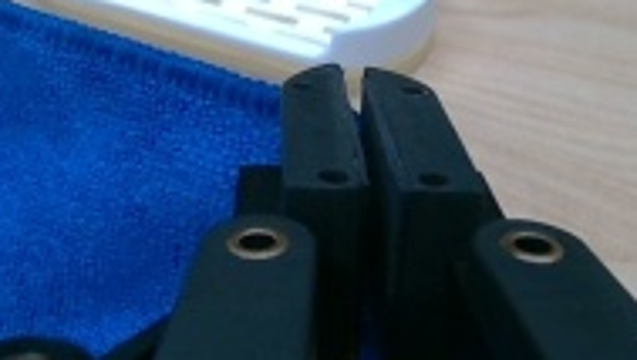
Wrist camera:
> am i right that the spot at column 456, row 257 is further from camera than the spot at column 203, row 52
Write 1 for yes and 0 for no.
0
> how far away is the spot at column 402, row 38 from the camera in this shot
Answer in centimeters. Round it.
roughly 23 cm
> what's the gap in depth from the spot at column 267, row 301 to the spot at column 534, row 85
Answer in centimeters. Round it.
roughly 18 cm
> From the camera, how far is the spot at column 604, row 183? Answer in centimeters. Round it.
roughly 21 cm
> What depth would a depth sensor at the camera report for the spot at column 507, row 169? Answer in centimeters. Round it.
roughly 22 cm
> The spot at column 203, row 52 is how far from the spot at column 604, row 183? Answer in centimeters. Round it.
roughly 14 cm
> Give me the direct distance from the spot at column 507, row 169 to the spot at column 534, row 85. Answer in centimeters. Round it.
roughly 4 cm
